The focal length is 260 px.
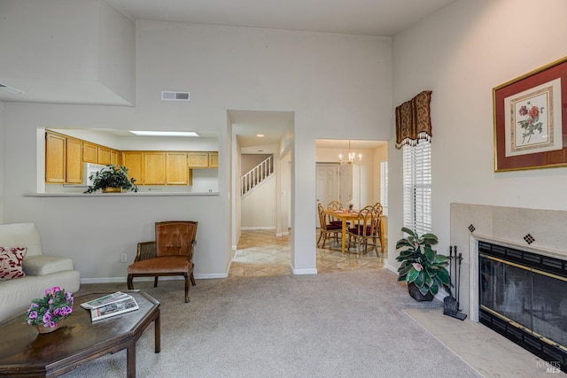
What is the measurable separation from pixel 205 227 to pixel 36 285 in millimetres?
1848

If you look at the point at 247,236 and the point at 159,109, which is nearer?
the point at 159,109

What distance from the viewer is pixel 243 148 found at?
749cm

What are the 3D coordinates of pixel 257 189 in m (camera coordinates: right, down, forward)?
(-0.81, 0.03, 8.13)

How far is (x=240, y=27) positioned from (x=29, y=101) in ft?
9.84

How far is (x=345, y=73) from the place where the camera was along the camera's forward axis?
4078 mm

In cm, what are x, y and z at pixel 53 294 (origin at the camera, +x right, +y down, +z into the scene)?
(-155, 71, 177)

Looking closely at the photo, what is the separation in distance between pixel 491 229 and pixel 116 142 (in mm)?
6573

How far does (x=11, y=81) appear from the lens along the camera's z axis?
286cm

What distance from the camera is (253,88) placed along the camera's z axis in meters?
3.91

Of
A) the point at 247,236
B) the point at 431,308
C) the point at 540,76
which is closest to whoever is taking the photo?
the point at 540,76

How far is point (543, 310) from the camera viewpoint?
83.4 inches

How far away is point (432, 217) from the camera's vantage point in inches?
130

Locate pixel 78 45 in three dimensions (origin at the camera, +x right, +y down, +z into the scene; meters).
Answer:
(-2.23, -1.56, 2.86)

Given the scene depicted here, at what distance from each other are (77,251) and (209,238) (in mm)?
1785

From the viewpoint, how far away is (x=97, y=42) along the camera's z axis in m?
2.90

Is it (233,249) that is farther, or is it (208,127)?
(233,249)

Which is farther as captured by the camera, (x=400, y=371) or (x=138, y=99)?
(x=138, y=99)

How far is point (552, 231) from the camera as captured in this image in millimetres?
2004

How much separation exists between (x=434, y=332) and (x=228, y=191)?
3020 millimetres

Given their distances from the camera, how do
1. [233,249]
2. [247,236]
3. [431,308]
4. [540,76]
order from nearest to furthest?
[540,76]
[431,308]
[233,249]
[247,236]

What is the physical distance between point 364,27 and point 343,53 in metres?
0.44

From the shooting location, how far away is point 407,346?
2.20 m
